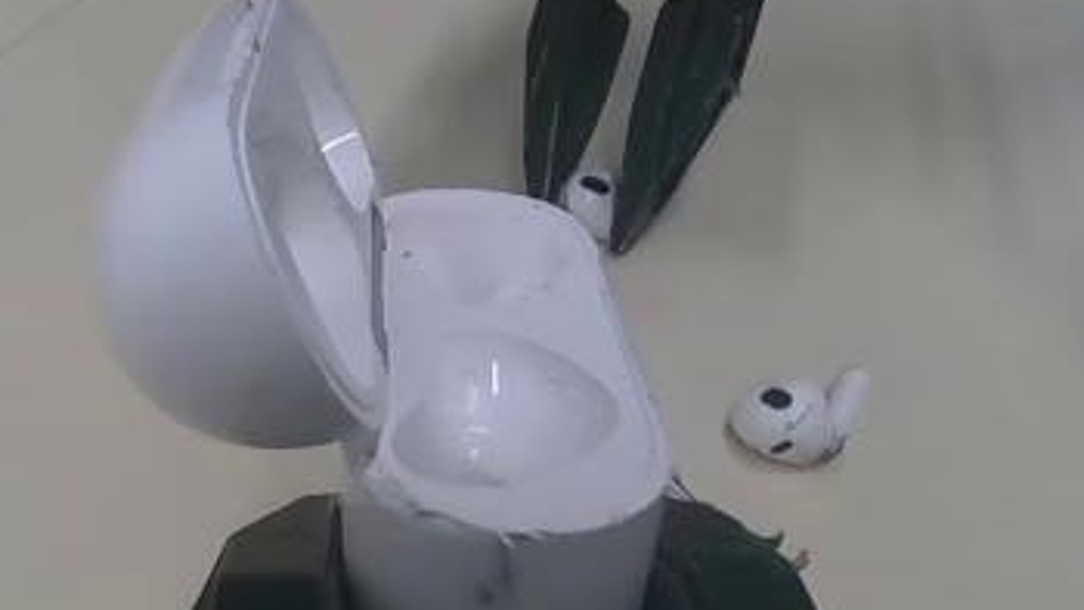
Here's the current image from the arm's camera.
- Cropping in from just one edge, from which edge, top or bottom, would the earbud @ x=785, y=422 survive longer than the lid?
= top
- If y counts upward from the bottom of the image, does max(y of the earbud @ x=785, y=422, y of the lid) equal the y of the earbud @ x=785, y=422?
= no
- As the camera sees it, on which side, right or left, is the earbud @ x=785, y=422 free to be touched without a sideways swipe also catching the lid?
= right
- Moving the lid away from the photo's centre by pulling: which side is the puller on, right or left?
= left
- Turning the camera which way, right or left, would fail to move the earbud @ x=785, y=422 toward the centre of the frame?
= left
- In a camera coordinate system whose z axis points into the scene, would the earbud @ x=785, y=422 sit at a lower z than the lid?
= no
